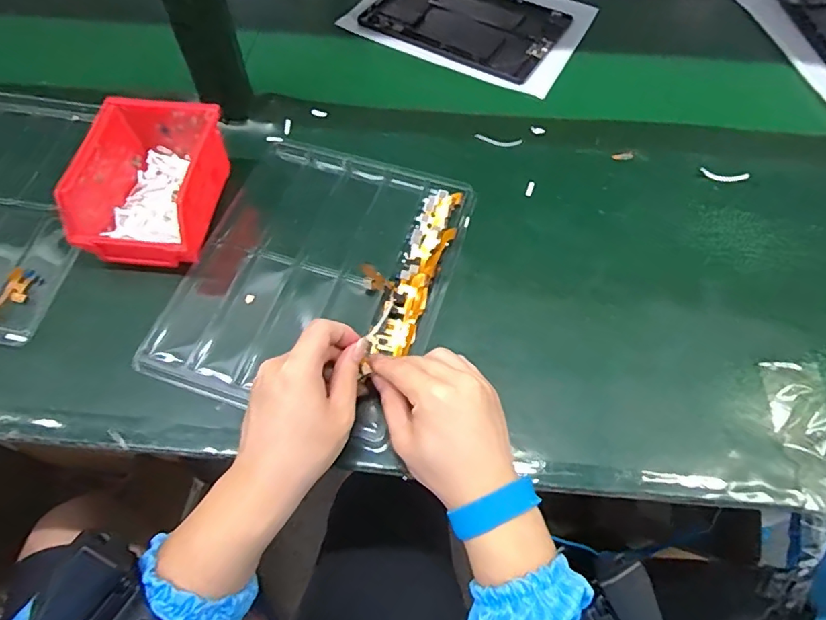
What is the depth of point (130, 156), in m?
0.437
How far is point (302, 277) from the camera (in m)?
0.456
